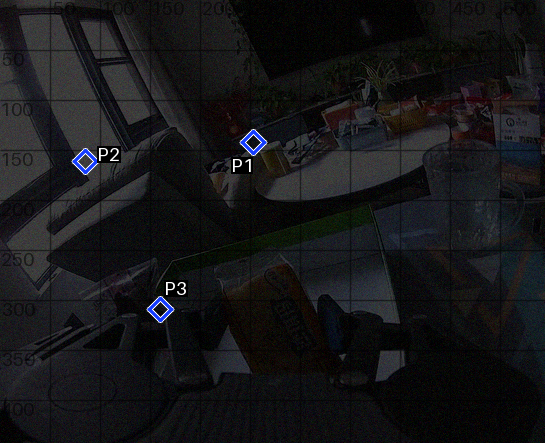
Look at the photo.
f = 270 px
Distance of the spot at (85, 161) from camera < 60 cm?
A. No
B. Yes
A
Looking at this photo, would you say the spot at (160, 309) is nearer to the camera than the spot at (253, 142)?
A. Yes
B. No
A
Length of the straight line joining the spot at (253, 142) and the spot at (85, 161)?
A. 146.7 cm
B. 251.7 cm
A
